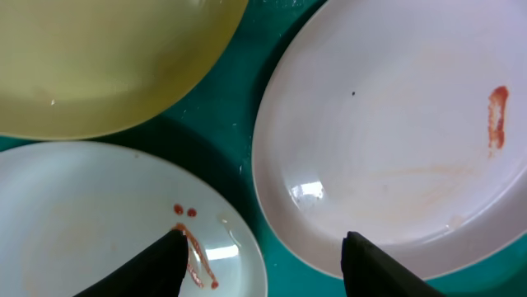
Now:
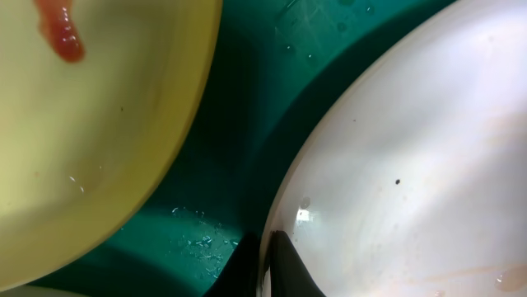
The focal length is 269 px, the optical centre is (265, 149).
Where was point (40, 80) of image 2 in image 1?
out of view
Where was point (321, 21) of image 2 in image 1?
out of view
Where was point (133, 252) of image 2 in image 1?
[192, 128]
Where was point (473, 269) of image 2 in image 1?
[432, 154]
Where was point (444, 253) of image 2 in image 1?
[410, 139]
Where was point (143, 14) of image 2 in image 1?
out of view
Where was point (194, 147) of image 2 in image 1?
[236, 49]
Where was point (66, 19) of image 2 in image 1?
out of view
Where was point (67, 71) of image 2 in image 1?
out of view
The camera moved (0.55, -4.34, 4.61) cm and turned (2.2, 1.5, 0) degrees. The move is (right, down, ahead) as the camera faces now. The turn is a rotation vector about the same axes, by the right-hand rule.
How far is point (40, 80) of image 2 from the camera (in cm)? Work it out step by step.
Match in image 1: out of view, so can't triangulate
Estimated depth ≈ 7.2 cm
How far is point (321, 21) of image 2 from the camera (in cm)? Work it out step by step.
Match in image 1: out of view, so can't triangulate
Estimated depth ≈ 7.8 cm
